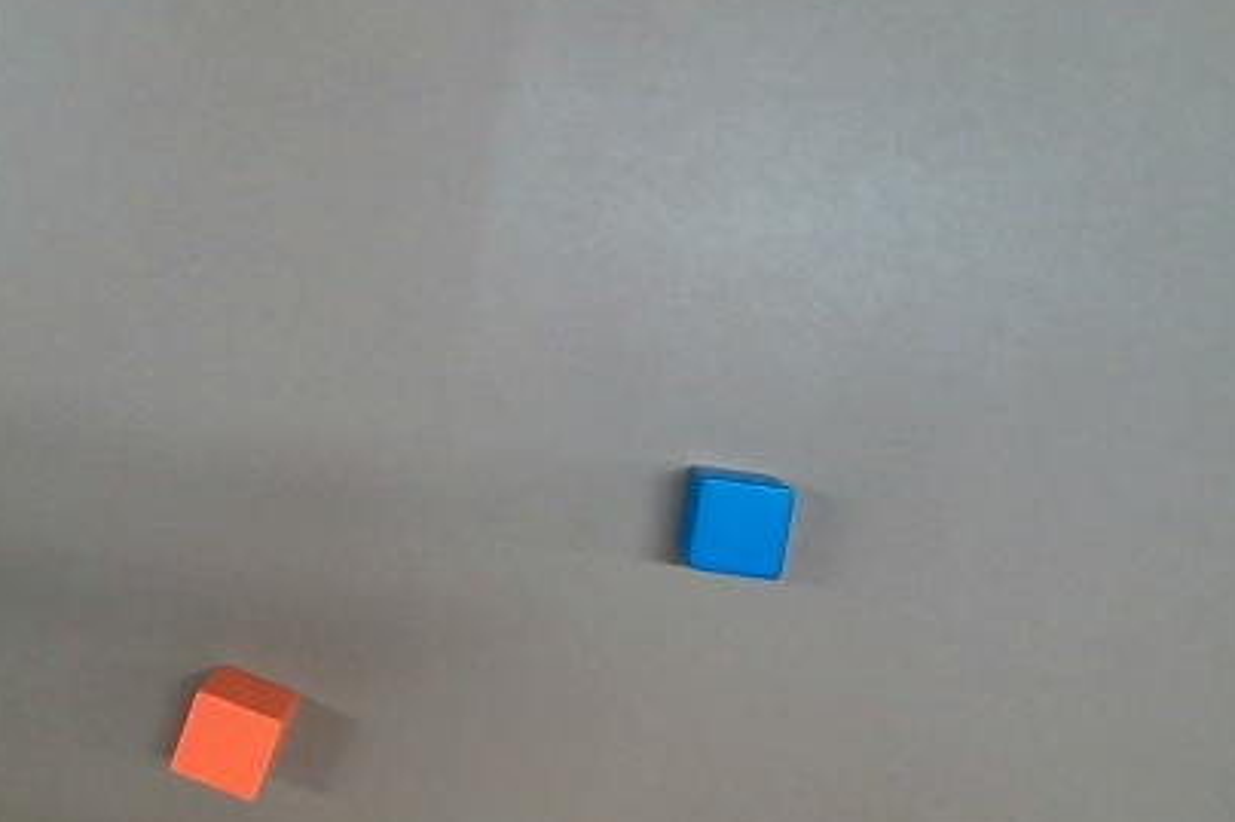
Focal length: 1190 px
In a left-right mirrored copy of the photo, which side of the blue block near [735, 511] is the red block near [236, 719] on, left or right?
right

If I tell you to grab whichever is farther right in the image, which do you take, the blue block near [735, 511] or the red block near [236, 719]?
the blue block

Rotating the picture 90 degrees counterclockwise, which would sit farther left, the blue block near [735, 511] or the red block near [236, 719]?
the blue block

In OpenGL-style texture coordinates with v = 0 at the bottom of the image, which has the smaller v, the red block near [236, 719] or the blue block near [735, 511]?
the red block

